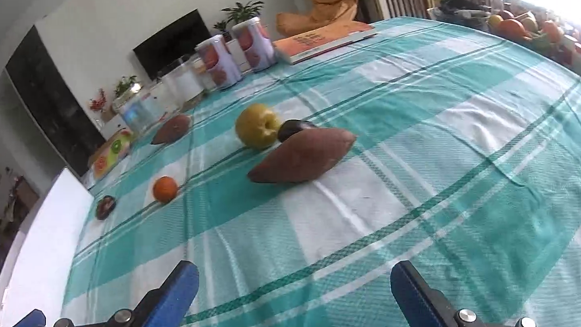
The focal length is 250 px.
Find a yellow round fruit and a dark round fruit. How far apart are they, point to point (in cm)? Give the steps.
Yellow round fruit: at (257, 124), depth ≈ 24.5 cm
Dark round fruit: at (290, 128), depth ≈ 22.0 cm
Offset across the image ≈ 3.6 cm
Depth offset = 24.5 - 22.0 = 2.5 cm
Distance = √(offset across the image² + depth offset²) = √(3.6² + 2.5²) = 4.4 cm
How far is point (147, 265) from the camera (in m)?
0.211
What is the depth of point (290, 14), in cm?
170.8
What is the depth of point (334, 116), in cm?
26.6
